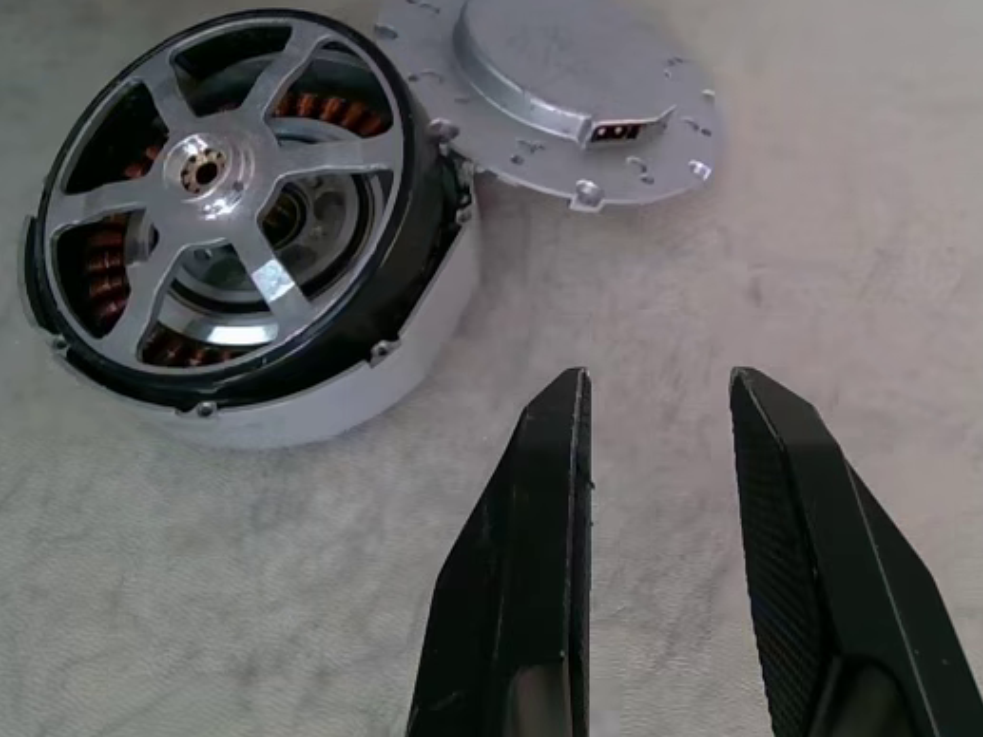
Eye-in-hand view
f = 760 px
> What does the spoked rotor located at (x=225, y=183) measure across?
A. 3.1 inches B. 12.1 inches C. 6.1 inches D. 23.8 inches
A. 3.1 inches
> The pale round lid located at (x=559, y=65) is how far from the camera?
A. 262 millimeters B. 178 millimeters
B. 178 millimeters
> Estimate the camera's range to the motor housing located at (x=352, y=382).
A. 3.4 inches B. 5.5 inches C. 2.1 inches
B. 5.5 inches
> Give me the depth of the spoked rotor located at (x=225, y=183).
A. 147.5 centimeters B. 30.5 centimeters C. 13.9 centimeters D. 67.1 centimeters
C. 13.9 centimeters
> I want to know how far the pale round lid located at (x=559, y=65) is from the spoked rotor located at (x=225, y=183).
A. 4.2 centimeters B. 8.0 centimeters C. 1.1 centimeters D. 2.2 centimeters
B. 8.0 centimeters
